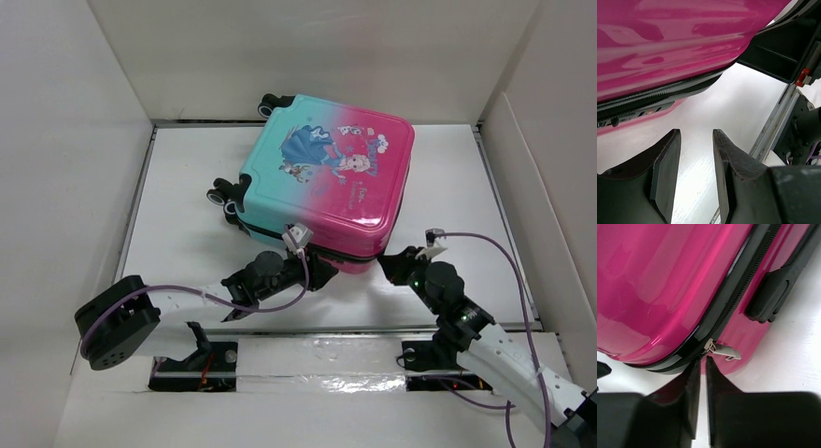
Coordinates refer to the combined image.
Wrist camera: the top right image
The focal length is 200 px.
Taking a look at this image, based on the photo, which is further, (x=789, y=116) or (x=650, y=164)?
(x=789, y=116)

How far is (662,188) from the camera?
9.0 cm

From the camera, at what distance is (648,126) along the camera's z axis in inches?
9.95

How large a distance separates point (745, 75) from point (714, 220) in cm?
26.3

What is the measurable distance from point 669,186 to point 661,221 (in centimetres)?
2.0

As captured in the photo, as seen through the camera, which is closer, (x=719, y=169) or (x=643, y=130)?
(x=719, y=169)

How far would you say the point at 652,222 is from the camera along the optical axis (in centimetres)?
7.6

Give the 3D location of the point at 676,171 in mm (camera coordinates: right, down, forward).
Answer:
(-22, 39, 134)

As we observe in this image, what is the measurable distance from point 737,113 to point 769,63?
13.5 centimetres

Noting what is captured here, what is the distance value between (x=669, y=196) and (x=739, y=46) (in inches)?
4.20

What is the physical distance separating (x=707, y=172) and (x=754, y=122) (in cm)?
13.5

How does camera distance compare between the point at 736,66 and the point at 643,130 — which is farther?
the point at 736,66

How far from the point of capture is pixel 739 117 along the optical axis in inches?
13.59

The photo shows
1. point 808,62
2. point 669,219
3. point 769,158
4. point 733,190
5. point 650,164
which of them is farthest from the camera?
point 769,158

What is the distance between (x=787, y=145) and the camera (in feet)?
1.242

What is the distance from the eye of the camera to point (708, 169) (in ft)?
0.905

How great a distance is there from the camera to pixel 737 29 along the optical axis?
0.117 meters

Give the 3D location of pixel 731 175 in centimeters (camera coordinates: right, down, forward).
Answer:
(0.7, 2.1, 6.6)

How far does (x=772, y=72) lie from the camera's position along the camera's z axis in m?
0.227

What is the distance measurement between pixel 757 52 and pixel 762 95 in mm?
189

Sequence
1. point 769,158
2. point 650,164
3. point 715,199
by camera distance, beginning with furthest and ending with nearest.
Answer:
1. point 769,158
2. point 715,199
3. point 650,164

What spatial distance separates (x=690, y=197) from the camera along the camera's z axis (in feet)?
0.813

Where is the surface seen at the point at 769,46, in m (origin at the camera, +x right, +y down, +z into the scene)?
(0.065, -0.071, 0.220)
